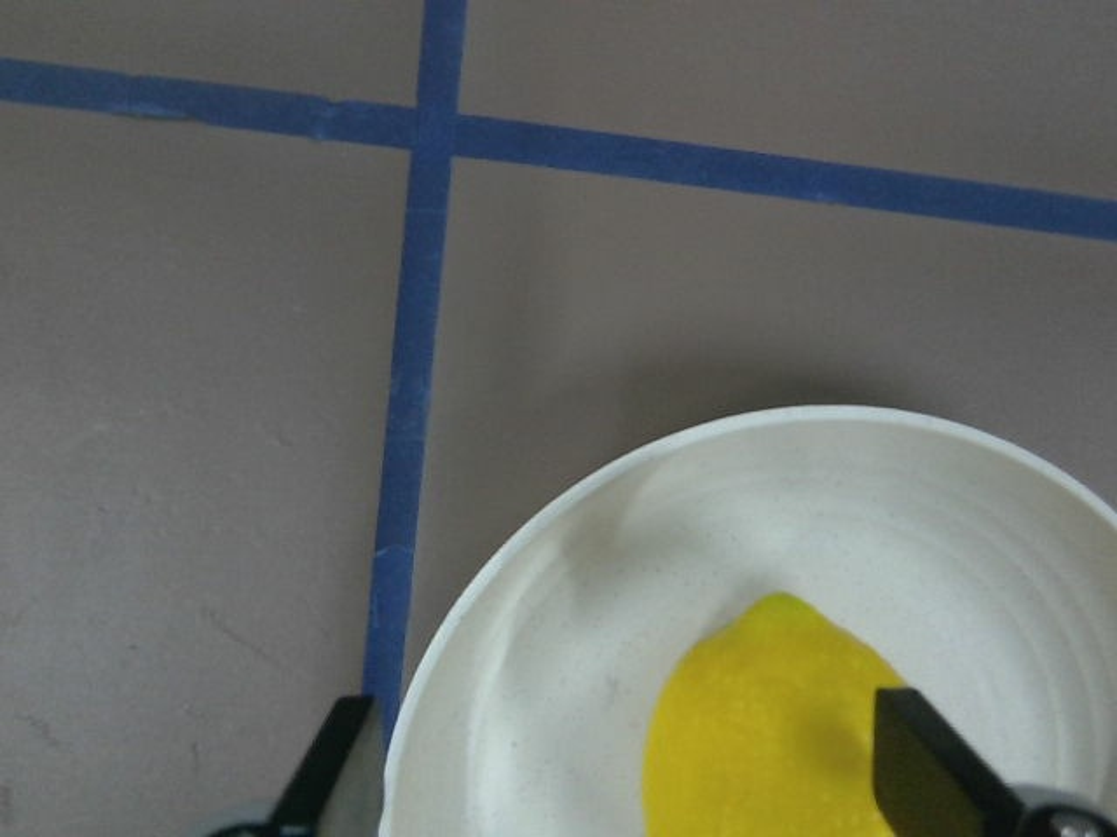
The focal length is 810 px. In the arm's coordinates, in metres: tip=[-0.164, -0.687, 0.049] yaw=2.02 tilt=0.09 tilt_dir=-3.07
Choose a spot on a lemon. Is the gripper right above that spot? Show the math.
Lemon: at (758, 750)
Spot straight below the gripper: (605, 645)
Offset right in the image ≈ 0.029 m
Offset up in the image ≈ -0.014 m
Image right, in the arm's axes = (cos(yaw), sin(yaw)) = (cos(2.02), sin(2.02)) = (-0.434, 0.901)
Image up, in the arm's axes = (-sin(yaw), cos(yaw)) = (-0.901, -0.434)
Move = offset right × image right + offset up × image up = 0.029 × (-0.434, 0.901) + (-0.014) × (-0.901, -0.434) = (0.000, 0.032) m
New position = tip + move = (-0.164, -0.687) + (0.000, 0.032) = (-0.164, -0.655) m
Length of the move = √(0.000² + 0.032²) = 0.032 m
Lined up (within 0.02 m)? 0.032 ≥ 0.02, so no
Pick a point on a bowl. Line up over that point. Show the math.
Bowl: at (936, 539)
Spot straight below the gripper: (605, 645)
Offset right in the image ≈ 0.081 m
Offset up in the image ≈ 0.025 m
Image right, in the arm's axes = (cos(yaw), sin(yaw)) = (cos(2.02), sin(2.02)) = (-0.434, 0.901)
Image up, in the arm's axes = (-sin(yaw), cos(yaw)) = (-0.901, -0.434)
Move = offset right × image right + offset up × image up = 0.081 × (-0.434, 0.901) + 0.025 × (-0.901, -0.434) = (-0.058, 0.062) m
New position = tip + move = (-0.164, -0.687) + (-0.058, 0.062) = (-0.222, -0.625) m
Length of the move = √((-0.058)² + 0.062²) = 0.085 m
Lined up already (within 0.02 m)? 0.085 ≥ 0.02, so no
